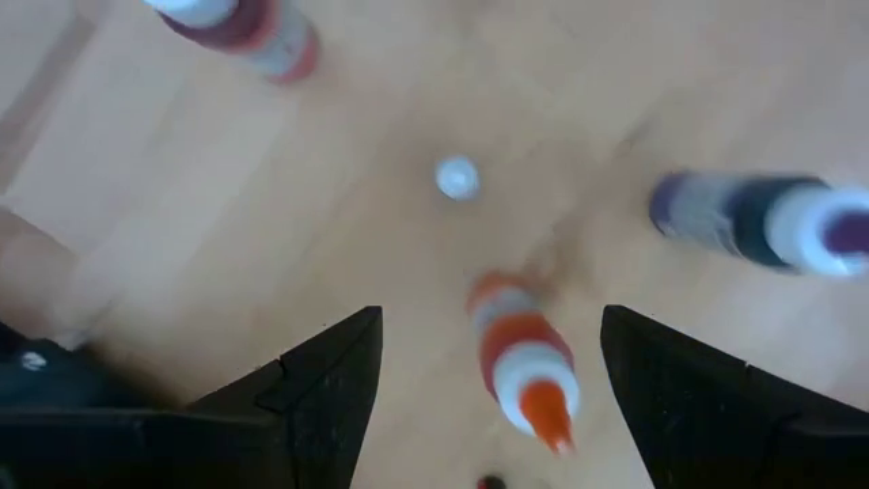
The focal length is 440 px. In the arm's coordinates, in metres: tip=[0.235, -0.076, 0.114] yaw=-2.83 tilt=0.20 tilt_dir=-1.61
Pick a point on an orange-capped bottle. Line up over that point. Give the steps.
Orange-capped bottle: at (523, 370)
Spot straight below the gripper: (442, 247)
Error right in the image ≈ 0.021 m
Error up in the image ≈ -0.028 m
Image right, in the arm's axes = (cos(yaw), sin(yaw)) = (cos(-2.83), sin(-2.83)) = (-0.952, -0.307)
Image up, in the arm's axes = (-sin(yaw), cos(yaw)) = (0.307, -0.952)
Move = error right · image right + error up · image up = 0.021 · (-0.952, -0.307) + (-0.028) · (0.307, -0.952) = (-0.029, 0.020) m
Target = tip + move = (0.235, -0.076) + (-0.029, 0.020) = (0.206, -0.056) m
Length of the move = √((-0.029)² + 0.020²) = 0.035 m
Lined up before the move (within 0.02 m)? 0.035 ≥ 0.02, so no
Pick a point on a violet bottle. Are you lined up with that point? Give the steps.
Violet bottle: at (761, 223)
Spot straight below the gripper: (442, 247)
Error right in the image ≈ 0.105 m
Error up in the image ≈ 0.021 m
Image right, in the arm's axes = (cos(yaw), sin(yaw)) = (cos(-2.83), sin(-2.83)) = (-0.952, -0.307)
Image up, in the arm's axes = (-sin(yaw), cos(yaw)) = (0.307, -0.952)
Move = error right · image right + error up · image up = 0.105 · (-0.952, -0.307) + 0.021 · (0.307, -0.952) = (-0.094, -0.052) m
Target = tip + move = (0.235, -0.076) + (-0.094, -0.052) = (0.141, -0.128) m
Length of the move = √((-0.094)² + (-0.052)²) = 0.107 m
Lined up (within 0.02 m)? 0.107 ≥ 0.02, so no
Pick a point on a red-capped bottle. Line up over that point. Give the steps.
Red-capped bottle: at (245, 25)
Spot straight below the gripper: (442, 247)
Error right in the image ≈ -0.070 m
Error up in the image ≈ 0.088 m
Image right, in the arm's axes = (cos(yaw), sin(yaw)) = (cos(-2.83), sin(-2.83)) = (-0.952, -0.307)
Image up, in the arm's axes = (-sin(yaw), cos(yaw)) = (0.307, -0.952)
Move = error right · image right + error up · image up = -0.070 · (-0.952, -0.307) + 0.088 · (0.307, -0.952) = (0.094, -0.062) m
Target = tip + move = (0.235, -0.076) + (0.094, -0.062) = (0.329, -0.138) m
Length of the move = √(0.094² + (-0.062)²) = 0.113 m
Lined up before the move (within 0.02 m)? 0.113 ≥ 0.02, so no
